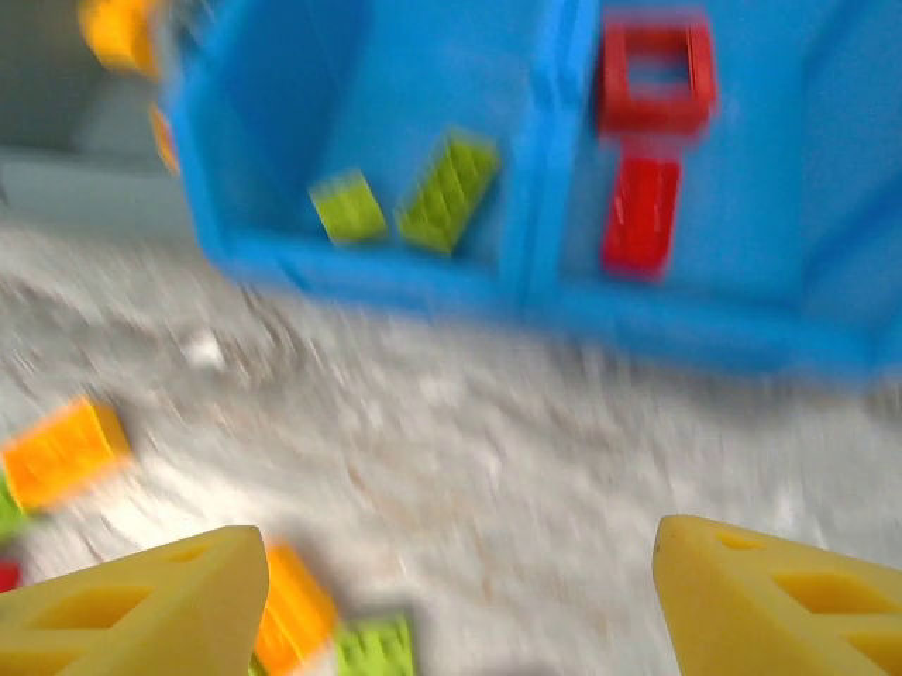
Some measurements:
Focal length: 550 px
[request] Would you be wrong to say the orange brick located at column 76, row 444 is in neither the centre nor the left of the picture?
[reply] yes
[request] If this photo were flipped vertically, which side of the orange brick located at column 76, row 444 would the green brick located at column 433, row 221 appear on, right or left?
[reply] right
